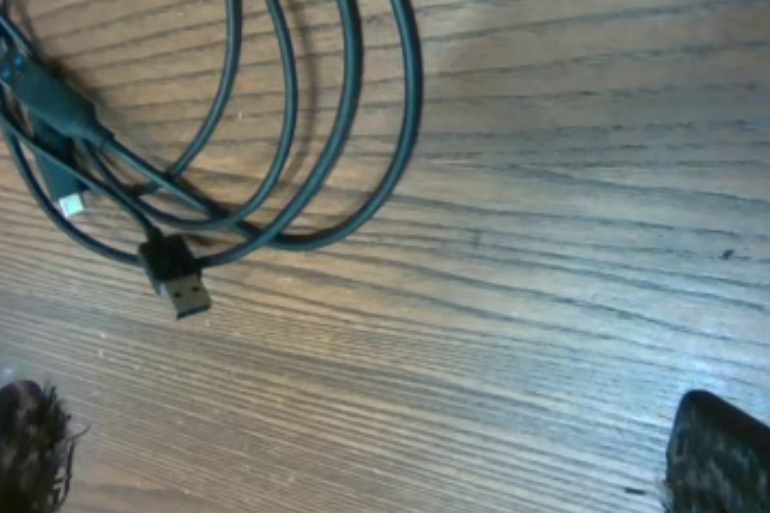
**What's the fingertip-to-target distance if the target is the black USB plug at pixel 166,255?**
approx. 15.6 cm

